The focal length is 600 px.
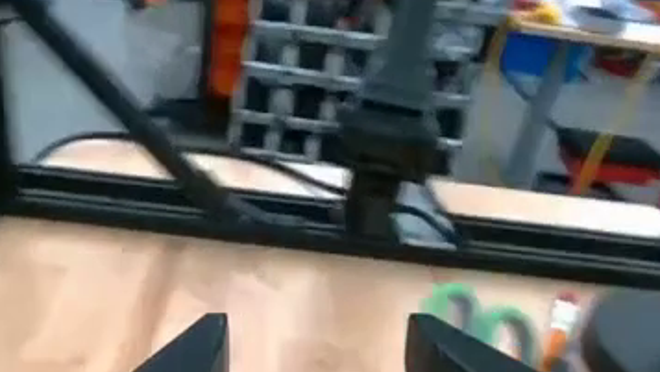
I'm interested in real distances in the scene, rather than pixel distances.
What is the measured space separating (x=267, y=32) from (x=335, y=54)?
0.243 meters

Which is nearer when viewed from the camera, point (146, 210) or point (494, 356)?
point (494, 356)

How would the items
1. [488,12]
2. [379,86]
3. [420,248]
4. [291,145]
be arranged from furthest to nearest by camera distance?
[291,145] > [488,12] > [420,248] > [379,86]

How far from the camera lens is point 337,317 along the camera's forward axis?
1.629 feet

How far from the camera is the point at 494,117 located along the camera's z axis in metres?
3.142

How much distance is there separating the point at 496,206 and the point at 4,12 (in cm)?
53.5

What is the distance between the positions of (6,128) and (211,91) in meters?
2.068

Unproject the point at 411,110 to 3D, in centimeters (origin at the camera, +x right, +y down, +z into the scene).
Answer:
(6.7, -6.3, 52.4)

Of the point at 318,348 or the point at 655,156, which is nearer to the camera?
the point at 318,348

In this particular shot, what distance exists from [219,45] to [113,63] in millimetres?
1125

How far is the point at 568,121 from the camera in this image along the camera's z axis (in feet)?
10.781

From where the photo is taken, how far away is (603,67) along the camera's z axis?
409.7cm

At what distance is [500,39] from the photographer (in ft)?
6.996

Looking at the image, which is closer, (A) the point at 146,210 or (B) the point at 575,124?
(A) the point at 146,210

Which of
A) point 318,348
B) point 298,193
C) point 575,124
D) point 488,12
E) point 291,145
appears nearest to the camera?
point 318,348

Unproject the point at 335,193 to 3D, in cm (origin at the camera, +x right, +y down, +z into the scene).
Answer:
(0.4, 0.9, 65.1)

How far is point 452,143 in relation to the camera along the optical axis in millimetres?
2227

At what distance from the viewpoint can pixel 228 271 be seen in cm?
52.6

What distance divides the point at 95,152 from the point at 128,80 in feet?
8.554

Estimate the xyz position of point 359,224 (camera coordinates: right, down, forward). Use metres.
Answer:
(0.027, 0.037, 0.573)

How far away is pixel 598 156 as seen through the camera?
7.472 ft

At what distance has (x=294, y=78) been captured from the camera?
2081mm

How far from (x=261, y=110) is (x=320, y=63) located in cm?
26.6
